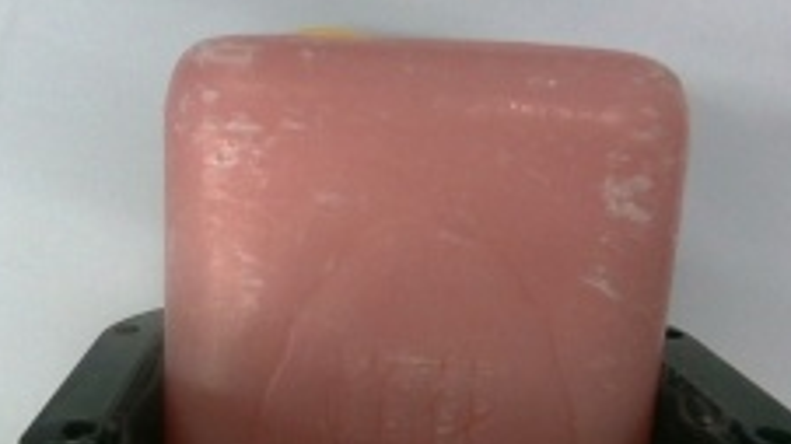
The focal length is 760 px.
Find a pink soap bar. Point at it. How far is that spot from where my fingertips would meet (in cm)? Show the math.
Where the fingertips would meet: at (370, 375), depth ~ 11.2 cm
Pink soap bar: at (428, 183), depth ~ 7.3 cm
Ahead = object depth - fingertip depth = 7.3 - 11.2 = -3.9 cm
Right of the fingertips ~ 0.3 cm
Down from the fingertips ~ -2.1 cm
Straight-line distance = sqrt(ahead**2 + right**2 + down**2) = sqrt((-3.9)**2 + 0.3**2 + (-2.1)**2) = 4.4 cm
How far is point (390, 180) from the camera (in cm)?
7.4
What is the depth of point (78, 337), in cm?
20.2
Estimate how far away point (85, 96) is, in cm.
20.1
